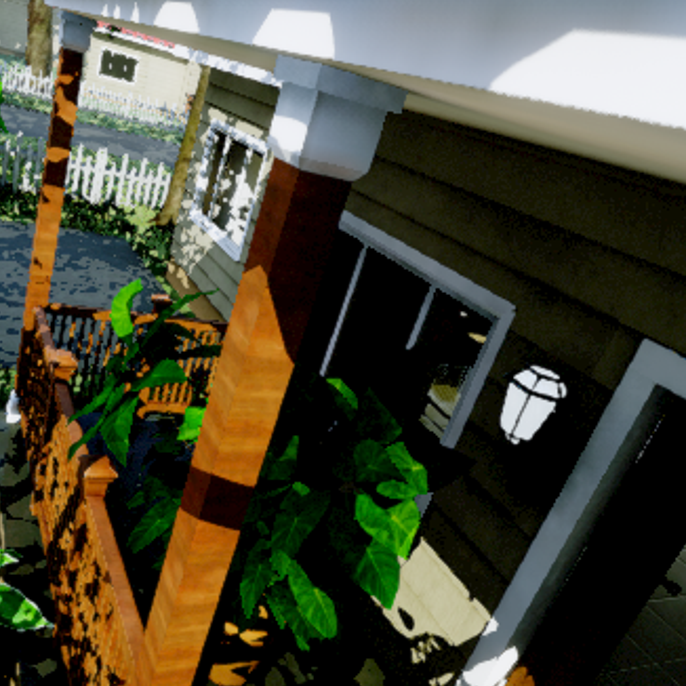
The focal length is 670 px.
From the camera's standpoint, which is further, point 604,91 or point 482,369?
point 482,369

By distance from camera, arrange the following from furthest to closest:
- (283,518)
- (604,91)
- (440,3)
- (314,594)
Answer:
(314,594) > (283,518) > (440,3) > (604,91)

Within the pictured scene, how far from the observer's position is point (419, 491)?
7.84 ft

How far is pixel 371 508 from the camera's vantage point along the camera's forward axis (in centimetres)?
233

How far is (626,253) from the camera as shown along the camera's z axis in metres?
2.92

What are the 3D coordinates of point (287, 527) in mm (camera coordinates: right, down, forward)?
(-199, 623, 2227)

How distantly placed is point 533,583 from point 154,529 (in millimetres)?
1681

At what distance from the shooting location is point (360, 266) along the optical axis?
4.45 metres

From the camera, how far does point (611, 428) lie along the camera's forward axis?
2845 millimetres

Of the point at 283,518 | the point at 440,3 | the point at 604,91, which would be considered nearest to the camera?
the point at 604,91

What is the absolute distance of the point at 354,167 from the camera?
142 cm

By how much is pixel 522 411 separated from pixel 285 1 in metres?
2.00

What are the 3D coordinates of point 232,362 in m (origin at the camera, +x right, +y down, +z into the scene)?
(-0.27, 0.05, 1.56)

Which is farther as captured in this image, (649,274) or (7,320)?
(7,320)

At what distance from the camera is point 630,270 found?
9.47ft

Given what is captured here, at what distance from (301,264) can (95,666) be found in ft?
6.60

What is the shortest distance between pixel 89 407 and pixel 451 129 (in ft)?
7.88

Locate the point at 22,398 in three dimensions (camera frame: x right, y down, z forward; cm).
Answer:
(-239, 42, 467)

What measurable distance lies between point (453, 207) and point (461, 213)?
3.2 inches

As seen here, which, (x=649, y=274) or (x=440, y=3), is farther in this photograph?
(x=649, y=274)

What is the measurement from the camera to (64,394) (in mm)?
3482

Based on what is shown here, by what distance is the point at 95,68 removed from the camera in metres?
33.0

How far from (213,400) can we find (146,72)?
3692cm
